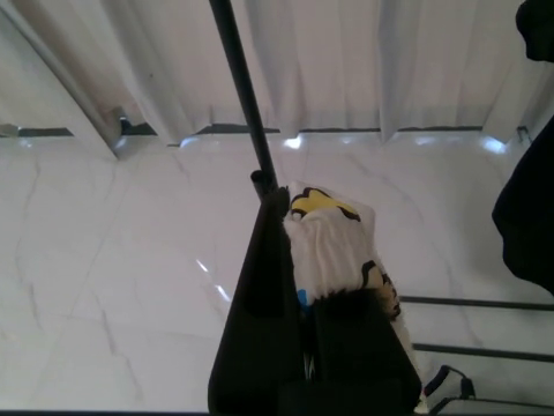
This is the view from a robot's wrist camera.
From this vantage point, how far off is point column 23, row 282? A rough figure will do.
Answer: The camera is 151 centimeters from point column 23, row 282.
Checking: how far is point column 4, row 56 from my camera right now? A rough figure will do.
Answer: 137 centimeters or so.
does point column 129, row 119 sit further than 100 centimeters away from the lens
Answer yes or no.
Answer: Yes
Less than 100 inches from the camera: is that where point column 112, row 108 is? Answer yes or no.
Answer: Yes
